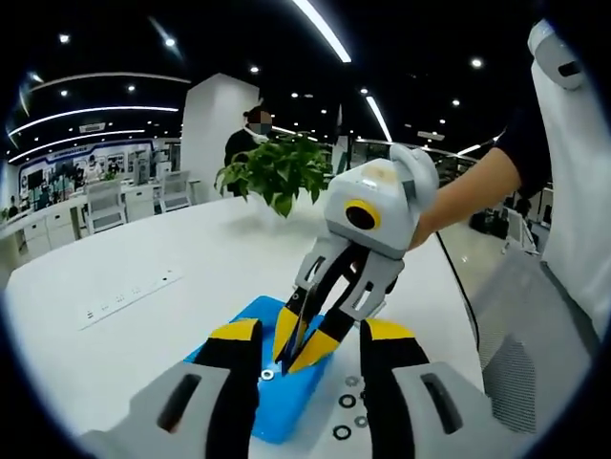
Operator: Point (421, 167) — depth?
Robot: Approximately 0.12 m
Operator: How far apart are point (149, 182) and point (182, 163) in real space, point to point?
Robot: Approximately 0.94 m
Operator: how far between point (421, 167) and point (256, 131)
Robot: Approximately 1.61 m
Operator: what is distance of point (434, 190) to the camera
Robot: Approximately 0.12 m
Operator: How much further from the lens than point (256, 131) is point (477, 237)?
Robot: Approximately 2.05 m
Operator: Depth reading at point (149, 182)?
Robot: Approximately 2.25 m
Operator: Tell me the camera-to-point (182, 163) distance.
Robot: Approximately 3.05 m
